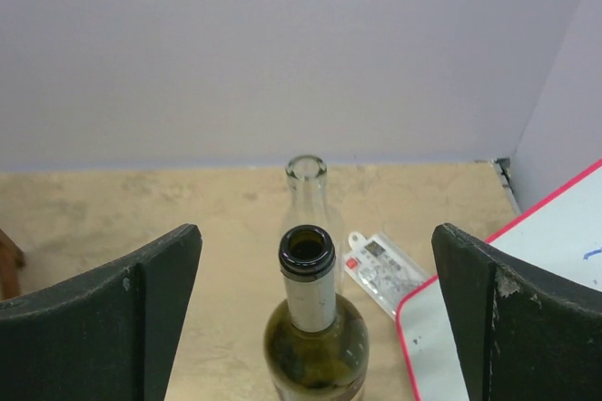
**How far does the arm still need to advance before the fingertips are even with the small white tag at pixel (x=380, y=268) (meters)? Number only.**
0.164

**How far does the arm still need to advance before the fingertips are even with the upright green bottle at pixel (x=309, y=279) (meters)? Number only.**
0.007

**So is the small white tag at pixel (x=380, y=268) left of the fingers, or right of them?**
right

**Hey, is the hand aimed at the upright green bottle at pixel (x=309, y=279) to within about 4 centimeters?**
No

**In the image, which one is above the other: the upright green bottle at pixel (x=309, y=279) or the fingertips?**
The fingertips

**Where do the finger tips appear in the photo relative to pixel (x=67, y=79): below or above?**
Below

